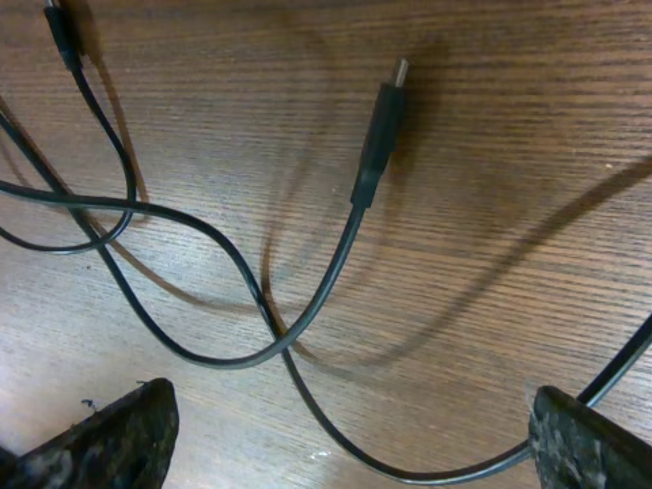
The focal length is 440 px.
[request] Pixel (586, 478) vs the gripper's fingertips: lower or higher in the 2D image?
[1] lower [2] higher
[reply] 1
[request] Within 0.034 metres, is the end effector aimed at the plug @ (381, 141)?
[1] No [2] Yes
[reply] 1
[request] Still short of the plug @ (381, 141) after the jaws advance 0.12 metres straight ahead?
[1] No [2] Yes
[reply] 1
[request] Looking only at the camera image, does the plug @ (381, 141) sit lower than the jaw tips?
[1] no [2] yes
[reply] 1
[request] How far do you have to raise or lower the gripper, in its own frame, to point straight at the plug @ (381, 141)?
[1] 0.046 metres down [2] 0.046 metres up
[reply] 2
